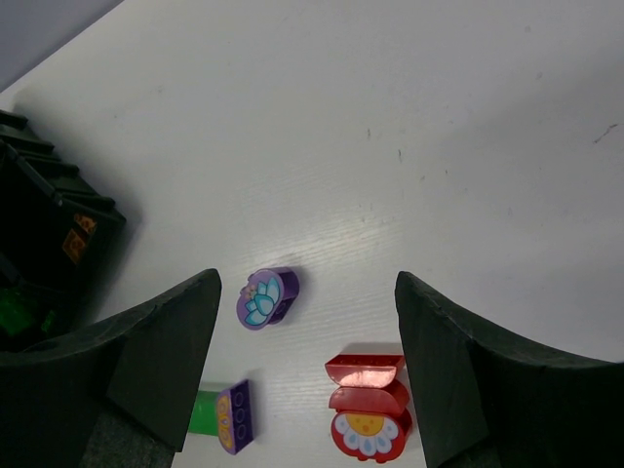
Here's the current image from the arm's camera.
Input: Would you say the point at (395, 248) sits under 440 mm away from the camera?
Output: Yep
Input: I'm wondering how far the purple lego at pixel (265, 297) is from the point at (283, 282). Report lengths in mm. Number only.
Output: 23
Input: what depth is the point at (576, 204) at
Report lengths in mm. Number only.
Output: 282
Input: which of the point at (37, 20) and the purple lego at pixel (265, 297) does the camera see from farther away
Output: point at (37, 20)
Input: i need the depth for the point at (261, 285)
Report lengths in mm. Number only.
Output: 358
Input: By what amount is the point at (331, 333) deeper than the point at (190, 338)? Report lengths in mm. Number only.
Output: 245
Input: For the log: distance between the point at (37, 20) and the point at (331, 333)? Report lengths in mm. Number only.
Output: 560
